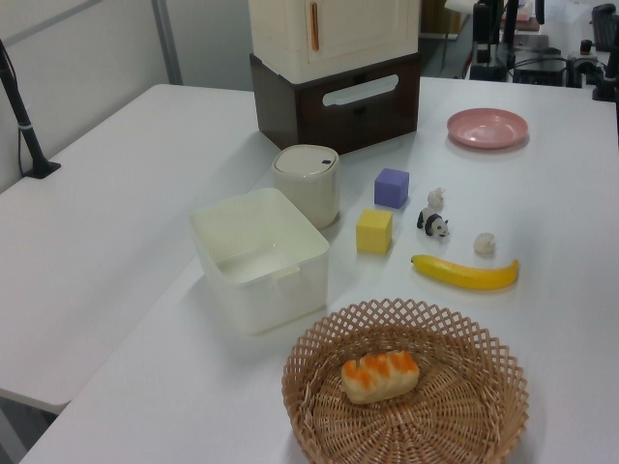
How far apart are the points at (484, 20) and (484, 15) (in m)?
0.007
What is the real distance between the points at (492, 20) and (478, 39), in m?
0.043
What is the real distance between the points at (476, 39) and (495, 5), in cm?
6.8
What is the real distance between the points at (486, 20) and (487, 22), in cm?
0.3
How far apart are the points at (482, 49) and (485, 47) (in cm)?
0.6
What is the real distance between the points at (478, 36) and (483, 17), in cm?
3.0
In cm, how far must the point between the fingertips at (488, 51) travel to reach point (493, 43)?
4.3
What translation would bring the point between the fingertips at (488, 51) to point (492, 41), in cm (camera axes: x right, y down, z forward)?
1.6, -2.8, 2.9
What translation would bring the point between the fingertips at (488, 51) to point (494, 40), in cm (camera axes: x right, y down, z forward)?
1.9, -2.9, 2.6
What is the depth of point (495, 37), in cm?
107.3
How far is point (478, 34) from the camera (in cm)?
98.8
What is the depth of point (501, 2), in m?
1.001
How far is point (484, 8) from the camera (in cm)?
94.5
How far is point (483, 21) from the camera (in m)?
0.955
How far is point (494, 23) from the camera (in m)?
0.978
